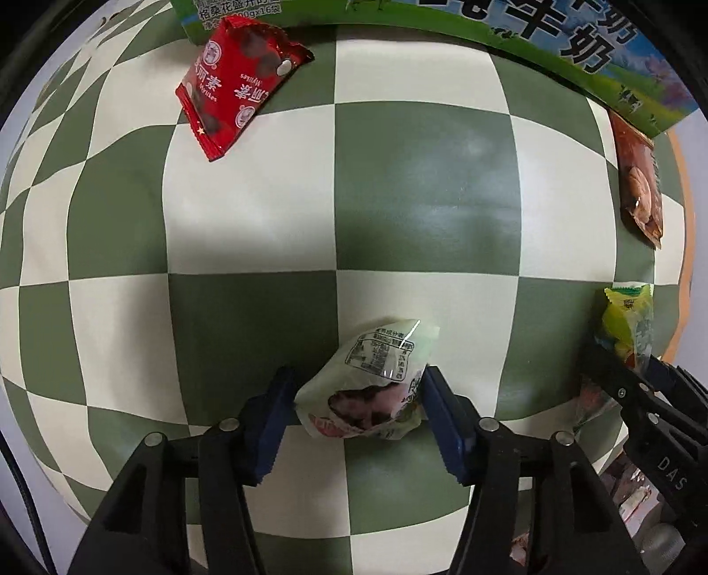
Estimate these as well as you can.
> What depth would a depth sensor at the camera report for pixel (252, 134)? Roughly is fine.
10 centimeters
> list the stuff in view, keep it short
gripper, several snack packets, checked cloth, printed carton, second gripper marked DAS
> depth from camera for the point at pixel (234, 84)
Roughly is fine.
8 centimeters
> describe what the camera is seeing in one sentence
A black two-finger gripper is positioned around a small pale wrapped packet on a green-and-white checked cloth, with other snack packets and a green carton with Chinese text nearby.
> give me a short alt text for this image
Wrist view of a gripper at a small wrapped snack on a checked cloth.
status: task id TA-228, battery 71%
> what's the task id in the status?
TA-228
> So how far away from us is the small pale green snack packet at pixel (367, 385) in this picture? Roughly is fine.
10 centimeters
